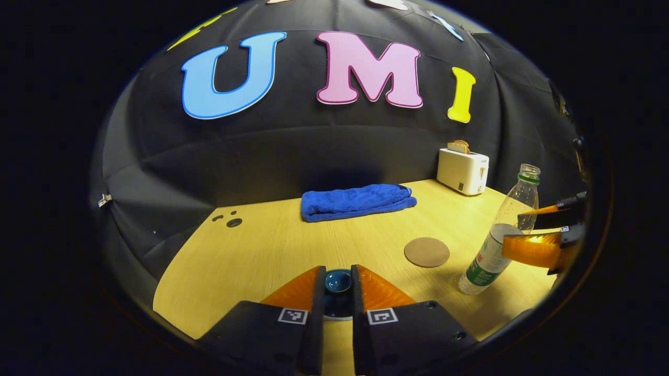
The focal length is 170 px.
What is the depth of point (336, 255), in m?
0.323
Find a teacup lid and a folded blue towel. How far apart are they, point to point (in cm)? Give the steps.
Teacup lid: pixel (337, 280), depth ≈ 11.7 cm
Folded blue towel: pixel (357, 201), depth ≈ 54.4 cm
Gap in the image plane ≈ 7.7 cm
Depth gap = 54.4 - 11.7 = 42.7 cm
Total distance = sqrt(gap in the image plane^2 + depth gap^2) = sqrt(7.7^2 + 42.7^2) = 43.4 cm
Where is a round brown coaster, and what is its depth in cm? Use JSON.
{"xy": [426, 253], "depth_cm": 28.7}
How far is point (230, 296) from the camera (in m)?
0.193
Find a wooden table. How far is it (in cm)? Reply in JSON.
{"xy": [261, 250], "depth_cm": 33.8}
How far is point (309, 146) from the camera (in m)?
0.487
